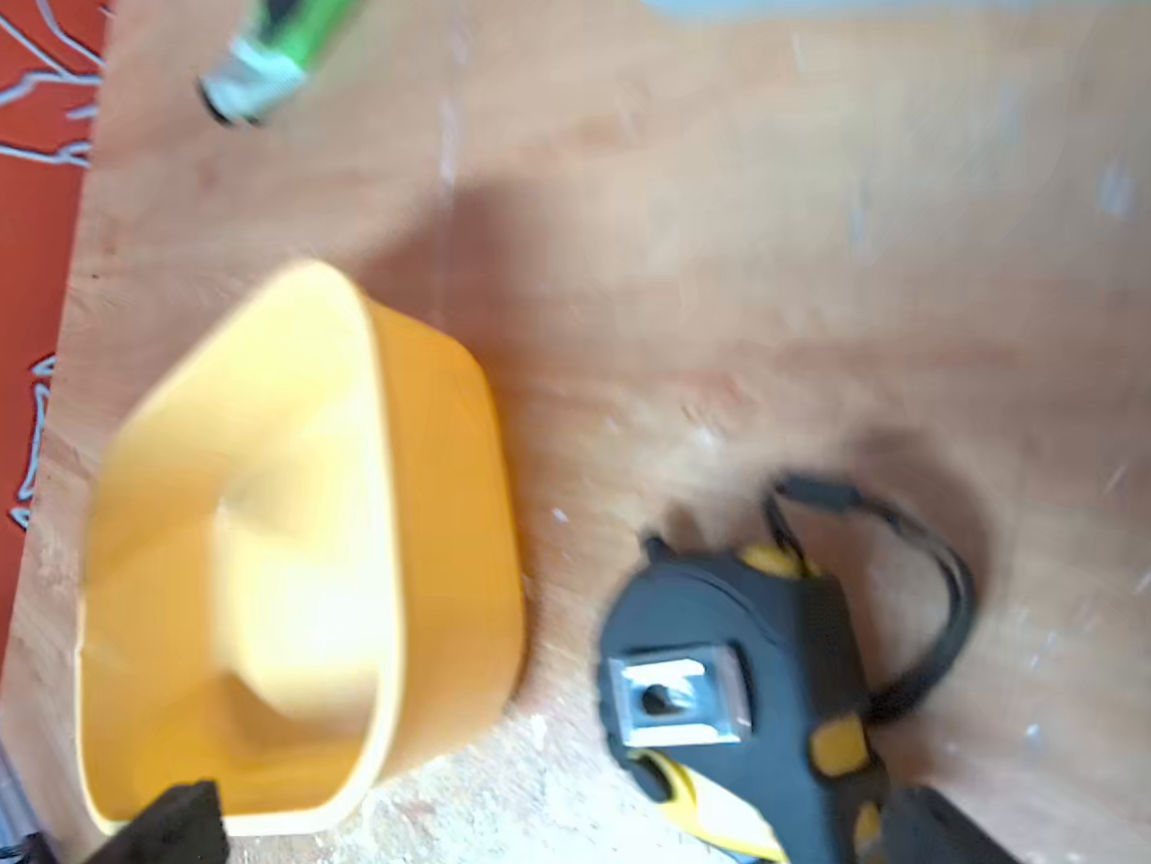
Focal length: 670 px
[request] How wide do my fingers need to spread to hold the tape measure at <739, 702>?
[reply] 7.1 cm or so.
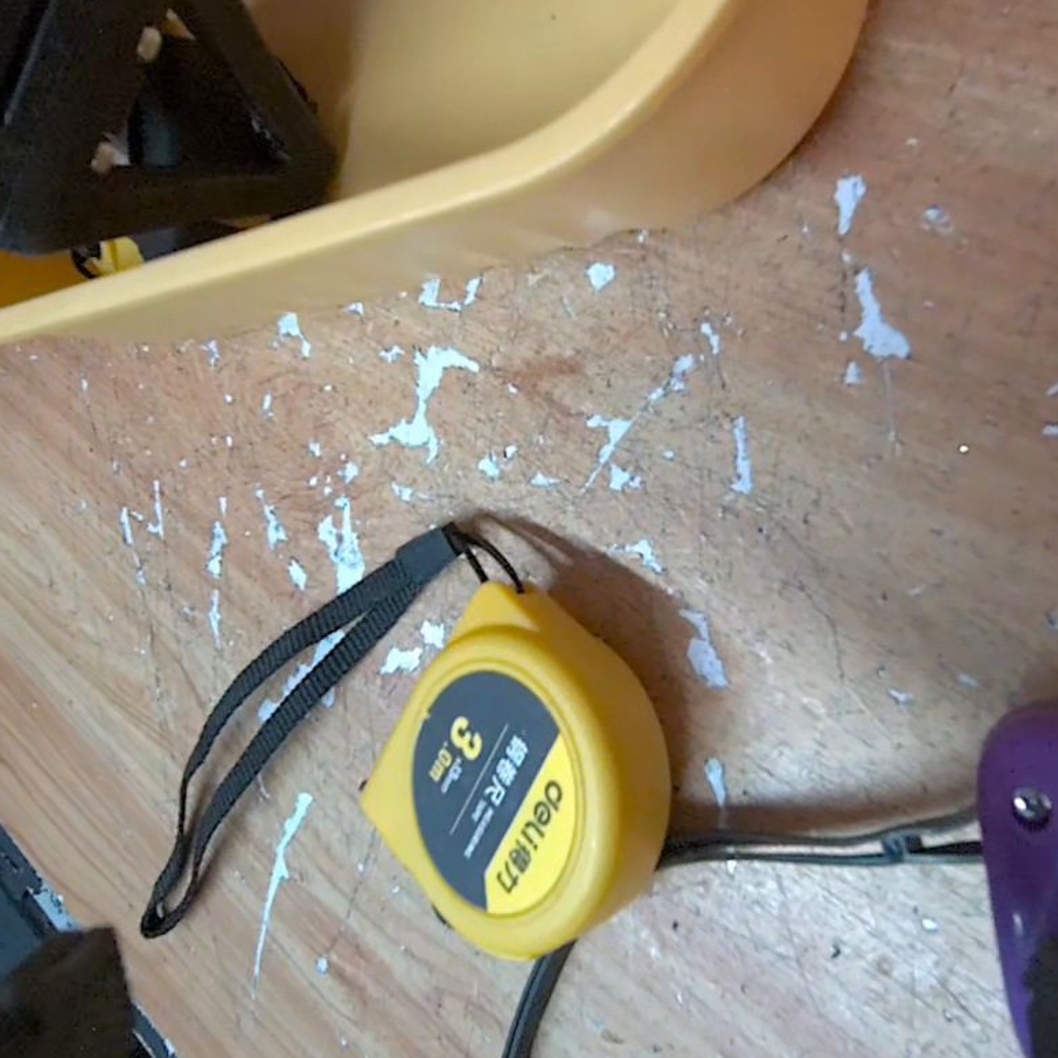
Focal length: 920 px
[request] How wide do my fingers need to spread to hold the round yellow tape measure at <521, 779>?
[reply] 5.5 cm or so.
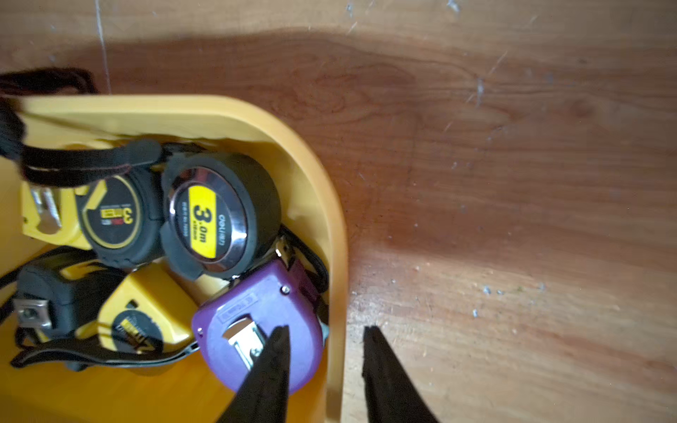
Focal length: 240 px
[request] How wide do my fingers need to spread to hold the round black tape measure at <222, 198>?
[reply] 5.6 cm or so.
